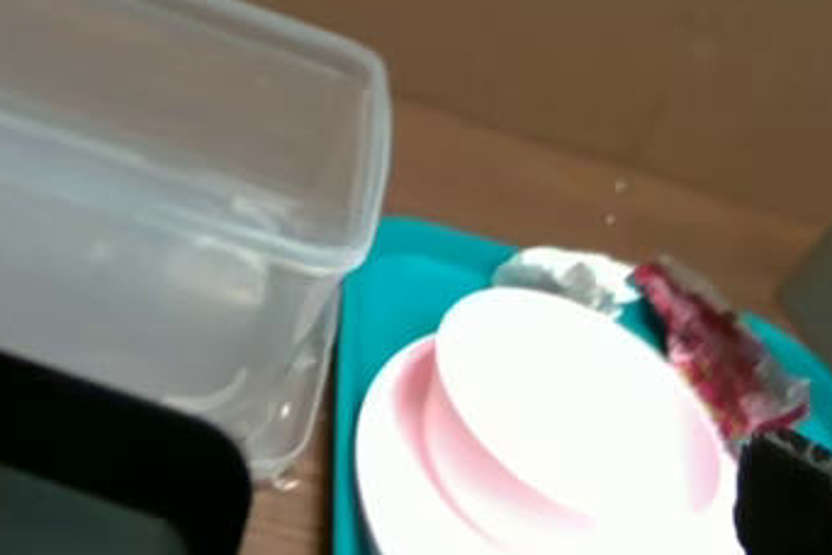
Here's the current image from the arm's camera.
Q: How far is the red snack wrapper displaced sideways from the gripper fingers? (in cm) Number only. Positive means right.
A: 19.0
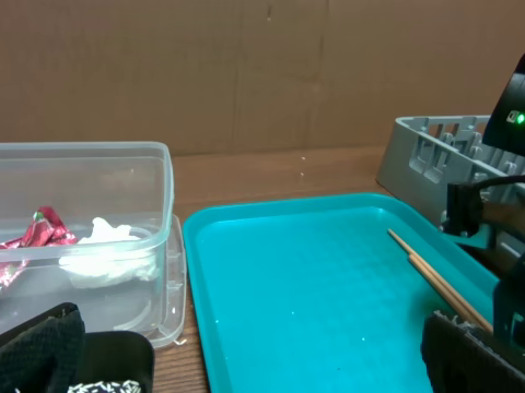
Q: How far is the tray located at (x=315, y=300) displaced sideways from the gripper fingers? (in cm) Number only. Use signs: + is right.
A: 5.8
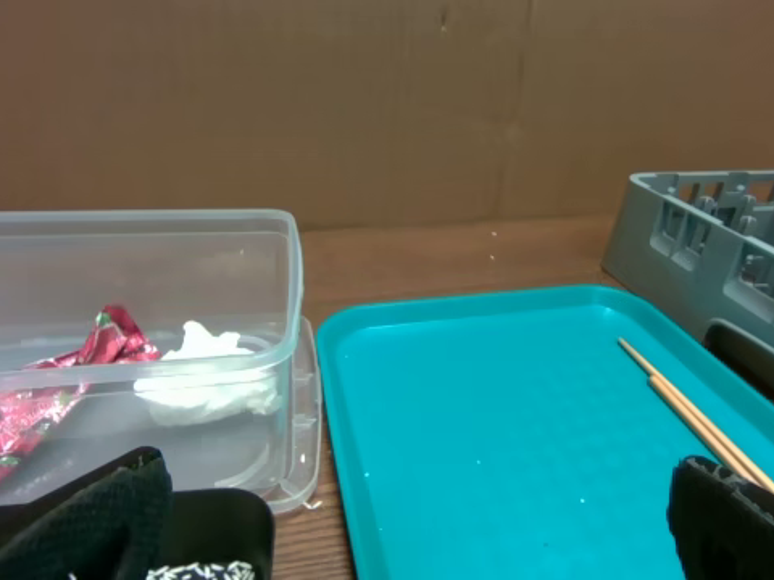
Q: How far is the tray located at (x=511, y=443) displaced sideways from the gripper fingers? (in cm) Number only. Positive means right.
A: 5.8
